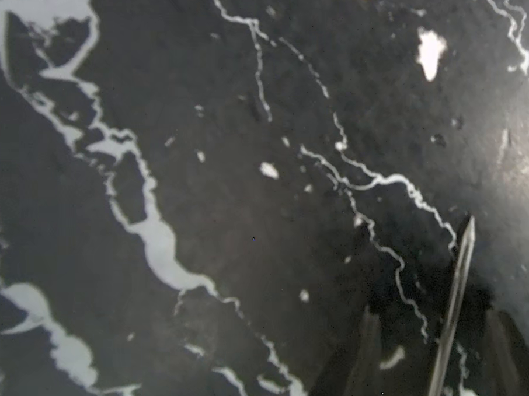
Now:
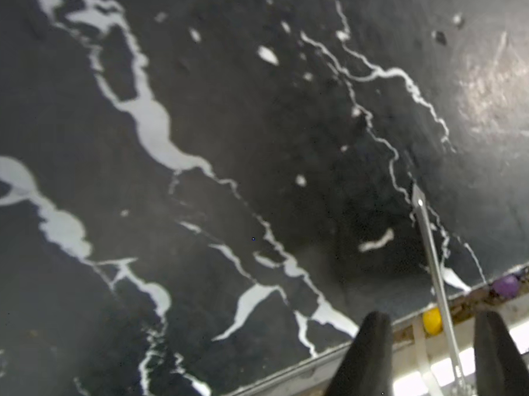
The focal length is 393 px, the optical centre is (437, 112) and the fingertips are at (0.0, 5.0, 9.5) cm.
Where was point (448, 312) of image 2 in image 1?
out of view
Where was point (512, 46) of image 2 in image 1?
[515, 143]
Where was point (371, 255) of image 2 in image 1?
[382, 376]
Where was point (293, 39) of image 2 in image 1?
[293, 153]
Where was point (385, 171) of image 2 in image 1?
[391, 282]
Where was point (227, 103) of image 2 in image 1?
[230, 220]
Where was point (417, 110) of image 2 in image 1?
[420, 216]
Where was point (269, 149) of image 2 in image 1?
[272, 265]
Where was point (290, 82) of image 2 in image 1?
[291, 195]
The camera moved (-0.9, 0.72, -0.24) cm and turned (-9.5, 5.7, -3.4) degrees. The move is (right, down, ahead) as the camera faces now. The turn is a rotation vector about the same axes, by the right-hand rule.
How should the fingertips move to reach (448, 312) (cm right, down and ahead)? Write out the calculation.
Match in image 1: out of view, so can't triangulate
Estimated depth ≈ 11.8 cm
Right of the camera ≈ 0.3 cm
Down from the camera ≈ 5.7 cm
Offset = (right, down, depth) − fingertips = (0.3, 5.7, 11.8) − (0.0, 5.0, 9.5) = (0.3, 0.7, 2.3) cm
Would closing now pinch that exact spot? no
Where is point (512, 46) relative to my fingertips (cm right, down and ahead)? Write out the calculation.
Match in image 1: (515, 143)
Lens distortion: small
Without the rotation = (515, 143) rotated by (9.5, -5.7, 3.4) degrees = (475, 81)
Shift in x = 475 − 512 = -37 px
Pixels from centre = 475 − 437 = 38 px
Depth = (focal length × move right − pixels from centre × move ahead) ÷ shift = (393 × (-0.9) − 38 × (-0.24)) ÷ (-37) = (-353.7 − (-9.12)) ÷ (-37) = -344.58 ÷ (-37) = 9.3 cm
Right of the camera = (x − centre x) × depth ÷ focal length = (512 − 437) × 9.3 ÷ 393 = 1.8 cm
Down from the camera = (y − centre y) × depth ÷ focal length = (46 − 112) × 9.3 ÷ 393 = -1.6 cm
Offset = (right, down, depth) − fingertips = (1.8, -1.6, 9.3) − (0.0, 5.0, 9.5) = (1.8, -6.6, -0.2) cm
Would closing now pinch that exact spot? no
